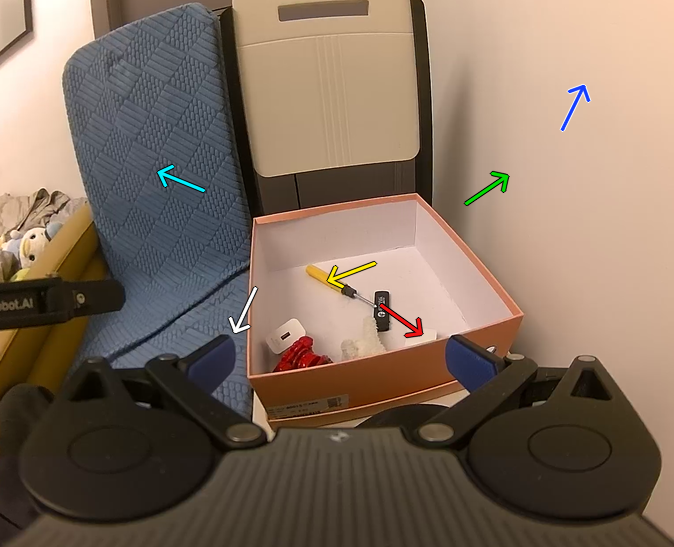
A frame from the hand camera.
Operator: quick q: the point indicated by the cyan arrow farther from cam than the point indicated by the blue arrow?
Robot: yes
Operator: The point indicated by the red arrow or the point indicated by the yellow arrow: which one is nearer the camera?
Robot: the point indicated by the red arrow
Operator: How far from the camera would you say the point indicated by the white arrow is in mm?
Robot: 493 millimetres
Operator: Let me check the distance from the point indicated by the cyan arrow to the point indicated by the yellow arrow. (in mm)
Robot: 375 millimetres
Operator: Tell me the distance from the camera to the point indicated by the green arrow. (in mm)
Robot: 532 millimetres
